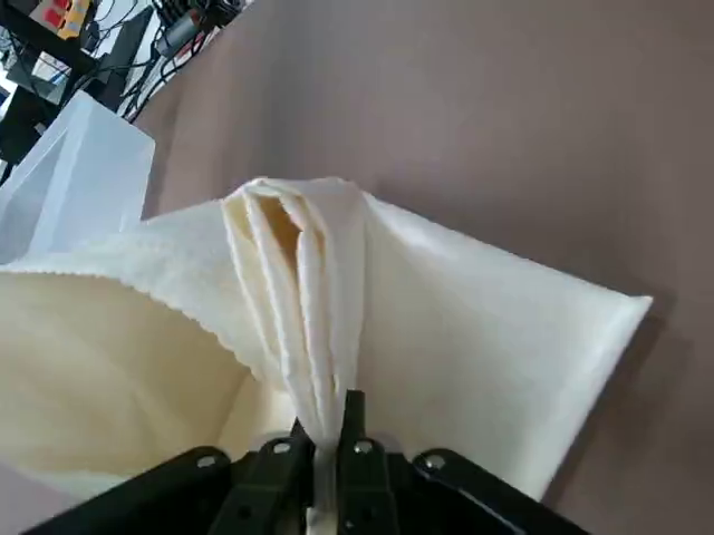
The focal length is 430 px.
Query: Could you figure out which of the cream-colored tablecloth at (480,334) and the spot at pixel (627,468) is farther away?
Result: The cream-colored tablecloth at (480,334).
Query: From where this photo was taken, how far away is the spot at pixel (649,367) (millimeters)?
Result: Close to 162 millimeters.
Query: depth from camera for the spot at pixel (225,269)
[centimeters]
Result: Approximately 17 centimeters.
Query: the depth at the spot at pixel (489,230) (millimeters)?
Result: Close to 223 millimeters.
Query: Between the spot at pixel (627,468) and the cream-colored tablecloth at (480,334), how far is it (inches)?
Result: It comes to 3 inches.
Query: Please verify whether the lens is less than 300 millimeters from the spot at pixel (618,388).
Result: Yes.
